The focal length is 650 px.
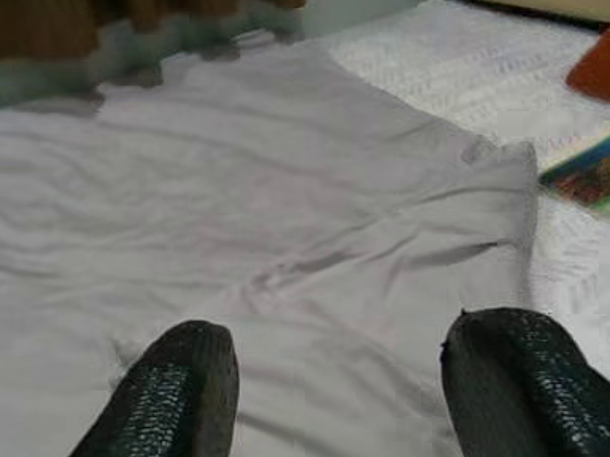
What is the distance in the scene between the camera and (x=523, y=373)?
0.074 m

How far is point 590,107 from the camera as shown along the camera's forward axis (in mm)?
888

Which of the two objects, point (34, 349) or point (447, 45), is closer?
point (34, 349)

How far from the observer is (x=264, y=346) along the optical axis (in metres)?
0.451

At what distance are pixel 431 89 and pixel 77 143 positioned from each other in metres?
0.531

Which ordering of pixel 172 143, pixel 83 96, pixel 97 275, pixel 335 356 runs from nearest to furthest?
pixel 335 356, pixel 97 275, pixel 172 143, pixel 83 96

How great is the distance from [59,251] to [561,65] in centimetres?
77.9

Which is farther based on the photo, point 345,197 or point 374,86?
point 374,86

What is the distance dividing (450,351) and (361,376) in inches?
13.29

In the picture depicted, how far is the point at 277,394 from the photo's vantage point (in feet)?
1.377

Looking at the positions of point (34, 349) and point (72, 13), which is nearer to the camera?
point (34, 349)

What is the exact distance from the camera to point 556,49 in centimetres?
107.1

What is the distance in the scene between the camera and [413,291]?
1.671ft

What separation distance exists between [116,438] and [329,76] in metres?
1.025

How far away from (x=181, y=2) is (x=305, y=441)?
0.895 metres

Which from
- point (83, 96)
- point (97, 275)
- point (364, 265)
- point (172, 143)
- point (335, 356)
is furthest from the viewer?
point (83, 96)

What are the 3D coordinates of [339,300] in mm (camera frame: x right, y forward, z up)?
(27, 505, -57)

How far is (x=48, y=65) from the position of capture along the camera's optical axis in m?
1.063

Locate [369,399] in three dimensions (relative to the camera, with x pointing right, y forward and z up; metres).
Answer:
(0.042, 0.417, -0.113)

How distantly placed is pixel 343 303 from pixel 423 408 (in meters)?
0.115

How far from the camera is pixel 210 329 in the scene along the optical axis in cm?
9.0

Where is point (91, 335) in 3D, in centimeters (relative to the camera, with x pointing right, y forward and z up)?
(-19.3, 57.6, -9.8)

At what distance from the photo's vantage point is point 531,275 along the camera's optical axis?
0.597 metres
